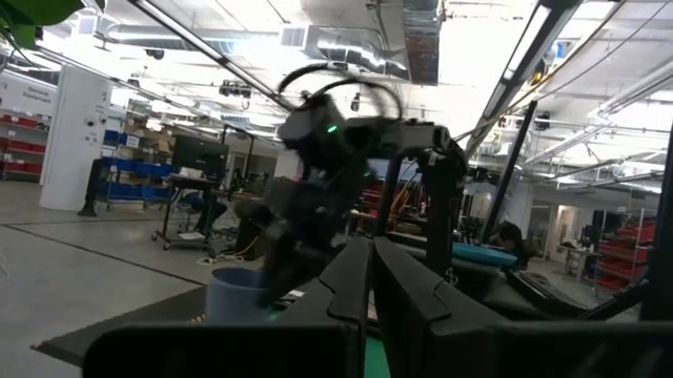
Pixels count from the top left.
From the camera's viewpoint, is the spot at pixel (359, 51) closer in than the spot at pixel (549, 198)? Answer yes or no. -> Yes.
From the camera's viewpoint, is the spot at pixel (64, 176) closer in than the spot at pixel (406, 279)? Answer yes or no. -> No.
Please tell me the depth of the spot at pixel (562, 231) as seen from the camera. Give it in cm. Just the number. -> 447
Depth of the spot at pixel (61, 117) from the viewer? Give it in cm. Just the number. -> 397
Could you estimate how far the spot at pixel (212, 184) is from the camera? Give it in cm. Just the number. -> 397
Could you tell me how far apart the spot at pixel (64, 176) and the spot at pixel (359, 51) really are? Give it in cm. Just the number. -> 381
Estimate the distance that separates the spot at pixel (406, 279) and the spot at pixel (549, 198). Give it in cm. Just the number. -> 531
